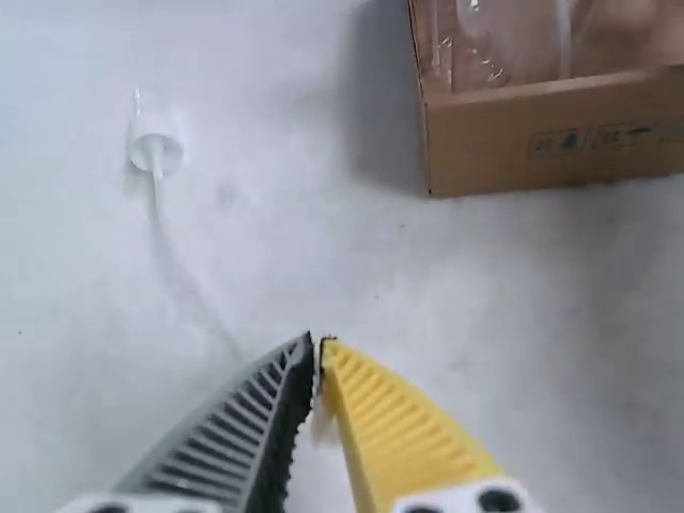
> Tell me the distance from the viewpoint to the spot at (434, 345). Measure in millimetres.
Depth: 202mm.
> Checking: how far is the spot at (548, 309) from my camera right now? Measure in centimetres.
It's about 20cm away.
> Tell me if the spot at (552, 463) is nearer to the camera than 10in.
yep
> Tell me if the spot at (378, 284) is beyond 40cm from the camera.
nope
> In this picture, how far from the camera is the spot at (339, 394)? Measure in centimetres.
I'd say 11cm.
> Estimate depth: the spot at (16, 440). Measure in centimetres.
About 20cm.
